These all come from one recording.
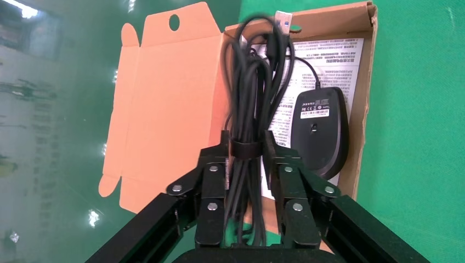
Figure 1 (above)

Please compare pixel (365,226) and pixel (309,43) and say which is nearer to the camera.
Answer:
pixel (365,226)
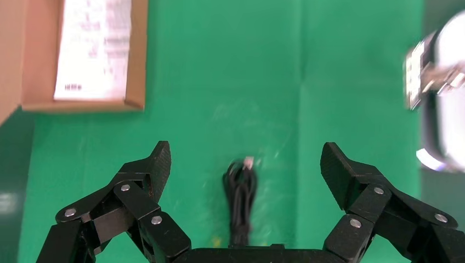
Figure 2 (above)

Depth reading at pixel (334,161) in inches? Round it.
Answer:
5
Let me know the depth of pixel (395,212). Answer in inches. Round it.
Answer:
4
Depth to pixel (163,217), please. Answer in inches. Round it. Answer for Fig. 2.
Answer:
3
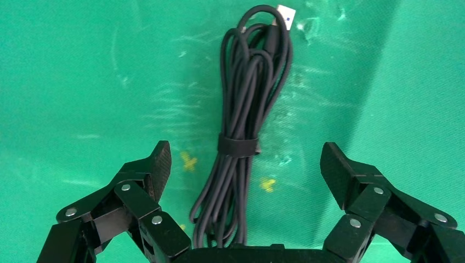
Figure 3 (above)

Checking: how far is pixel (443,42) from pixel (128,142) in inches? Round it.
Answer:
10
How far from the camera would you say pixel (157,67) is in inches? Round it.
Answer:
7
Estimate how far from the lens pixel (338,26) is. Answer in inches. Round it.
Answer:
7
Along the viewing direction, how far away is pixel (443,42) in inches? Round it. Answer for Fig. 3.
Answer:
6
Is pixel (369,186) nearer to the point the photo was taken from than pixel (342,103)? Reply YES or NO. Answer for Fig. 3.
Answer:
YES
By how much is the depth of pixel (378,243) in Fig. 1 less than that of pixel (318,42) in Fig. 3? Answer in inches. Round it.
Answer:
4
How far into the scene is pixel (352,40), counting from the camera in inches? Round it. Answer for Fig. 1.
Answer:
9
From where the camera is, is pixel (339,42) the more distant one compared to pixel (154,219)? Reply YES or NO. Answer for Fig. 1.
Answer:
YES
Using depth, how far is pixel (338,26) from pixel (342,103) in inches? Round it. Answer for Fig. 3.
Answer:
2
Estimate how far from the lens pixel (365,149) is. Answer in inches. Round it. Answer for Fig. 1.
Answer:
9
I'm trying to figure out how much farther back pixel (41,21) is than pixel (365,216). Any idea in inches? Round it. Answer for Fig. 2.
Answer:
10
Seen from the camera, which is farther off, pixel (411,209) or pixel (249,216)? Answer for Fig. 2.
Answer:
pixel (249,216)
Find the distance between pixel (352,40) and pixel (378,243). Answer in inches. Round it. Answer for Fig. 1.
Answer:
9
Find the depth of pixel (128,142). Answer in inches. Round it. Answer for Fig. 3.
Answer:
8
